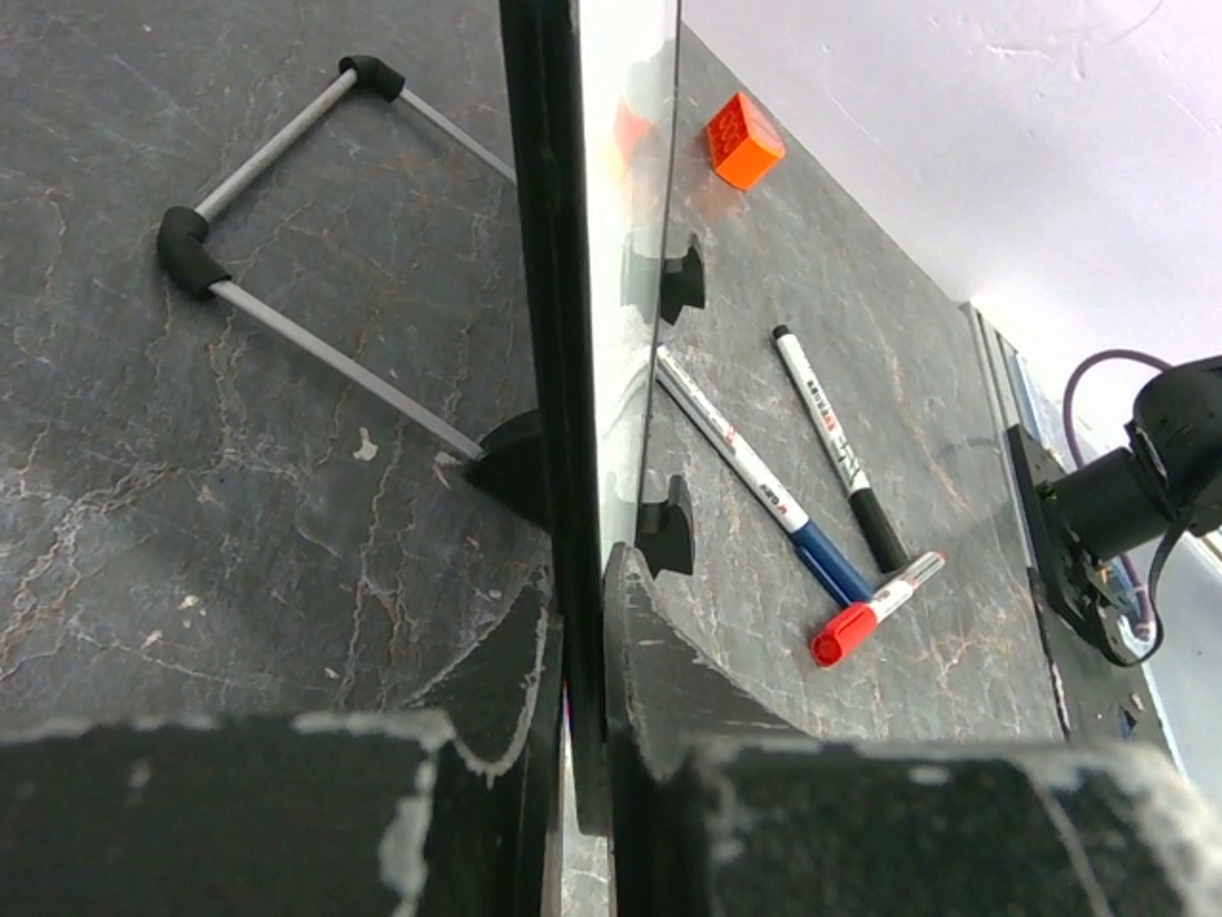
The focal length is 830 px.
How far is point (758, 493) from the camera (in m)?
0.336
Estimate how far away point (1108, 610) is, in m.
0.521
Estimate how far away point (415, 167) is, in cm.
30.9
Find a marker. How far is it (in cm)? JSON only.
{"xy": [890, 554], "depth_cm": 38.0}
